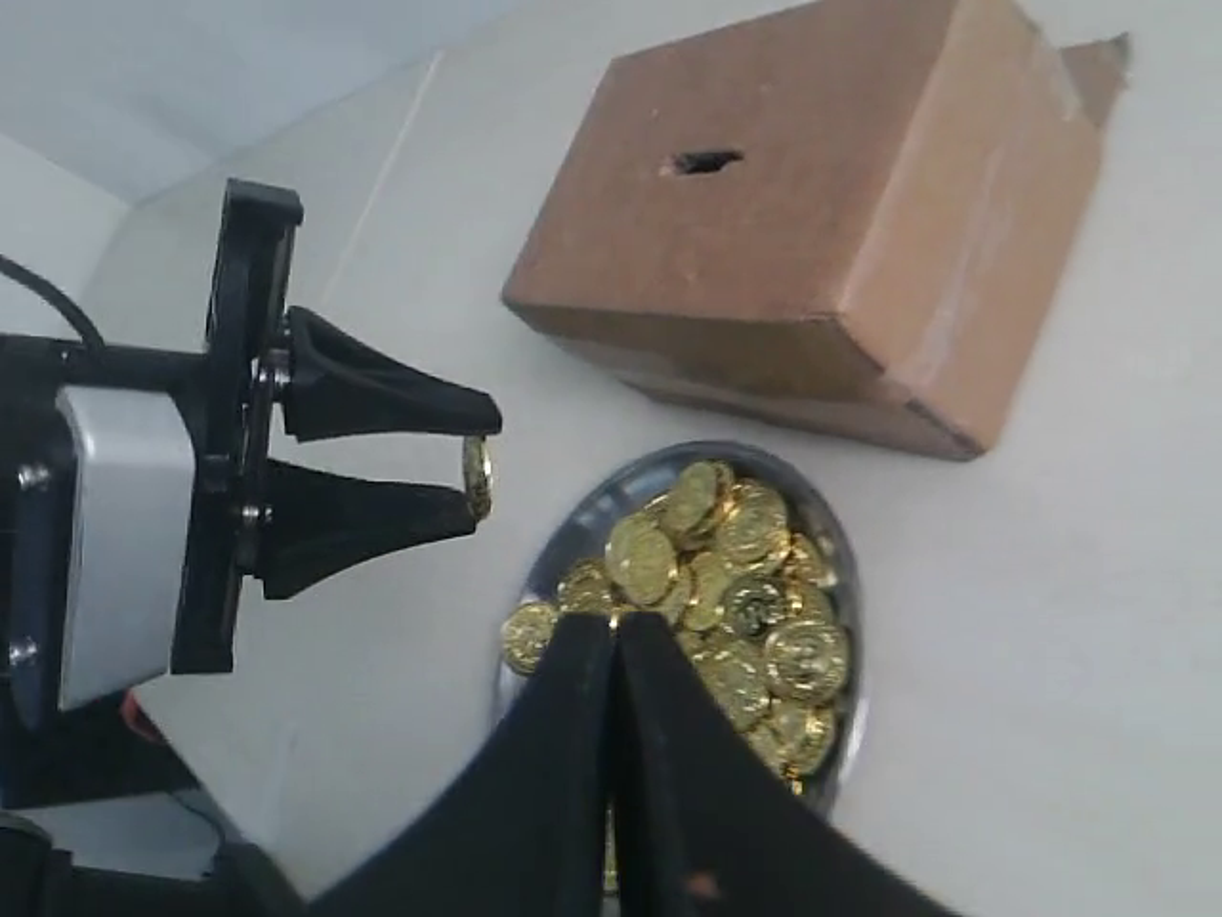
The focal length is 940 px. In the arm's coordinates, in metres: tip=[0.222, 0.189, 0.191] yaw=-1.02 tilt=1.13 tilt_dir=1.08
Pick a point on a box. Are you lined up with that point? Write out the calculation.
Box: at (808, 224)
Where the gripper would land if it went straight down: (1192, 841)
Offset right in the picture ≈ -0.029 m
Offset up in the picture ≈ 0.172 m
Picture right, in the arm's axes = (cos(yaw), sin(yaw)) = (cos(-1.02), sin(-1.02)) = (0.523, -0.852)
Picture up, in the arm's axes = (-sin(yaw), cos(yaw)) = (0.852, 0.523)
Move = offset right × picture right + offset up × picture up = -0.029 × (0.523, -0.852) + 0.172 × (0.852, 0.523) = (0.131, 0.115) m
Goal = tip + move = (0.222, 0.189) + (0.131, 0.115) = (0.353, 0.304) m
Length of the move = √(0.131² + 0.115²) = 0.174 m
Lined up (within 0.02 m)? 0.174 ≥ 0.02, so no
